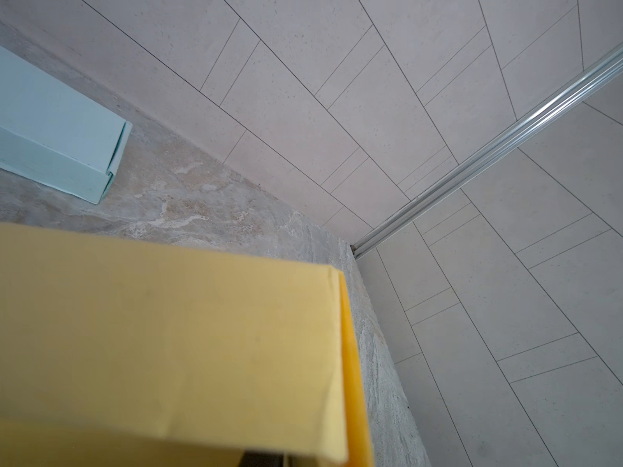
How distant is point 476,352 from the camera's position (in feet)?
1.78

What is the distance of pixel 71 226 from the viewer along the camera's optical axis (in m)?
0.24

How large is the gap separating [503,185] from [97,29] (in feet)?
2.63

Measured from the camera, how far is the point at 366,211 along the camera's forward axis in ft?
2.45

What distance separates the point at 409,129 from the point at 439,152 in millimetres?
114

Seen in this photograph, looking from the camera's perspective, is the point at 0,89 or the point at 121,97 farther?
the point at 121,97

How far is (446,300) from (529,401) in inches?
8.26

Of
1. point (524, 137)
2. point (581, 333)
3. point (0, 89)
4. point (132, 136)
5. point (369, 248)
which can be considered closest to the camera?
point (0, 89)

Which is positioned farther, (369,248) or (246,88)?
(369,248)

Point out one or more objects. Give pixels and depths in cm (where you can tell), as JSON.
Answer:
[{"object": "closed light blue box", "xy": [15, 121], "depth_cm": 21.9}, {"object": "folded wall", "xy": [137, 331]}]

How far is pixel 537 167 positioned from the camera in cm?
60.6

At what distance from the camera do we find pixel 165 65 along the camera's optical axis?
0.42m

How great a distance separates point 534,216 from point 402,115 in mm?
332

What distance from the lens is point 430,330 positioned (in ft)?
2.02

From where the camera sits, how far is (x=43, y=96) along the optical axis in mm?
252

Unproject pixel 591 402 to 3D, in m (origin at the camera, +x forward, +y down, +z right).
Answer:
(0.424, 0.248, 0.436)

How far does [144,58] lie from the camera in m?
0.40

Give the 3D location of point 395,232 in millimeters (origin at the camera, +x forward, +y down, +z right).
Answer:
(779, 1, 238)
